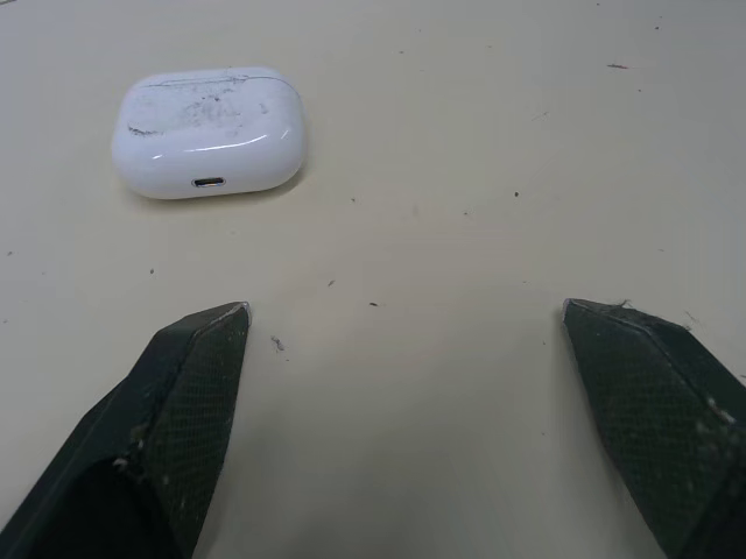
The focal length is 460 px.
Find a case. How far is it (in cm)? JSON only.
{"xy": [210, 131], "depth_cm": 11.1}
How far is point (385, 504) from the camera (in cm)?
8.5
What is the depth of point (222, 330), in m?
0.084
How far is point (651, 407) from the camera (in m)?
0.070
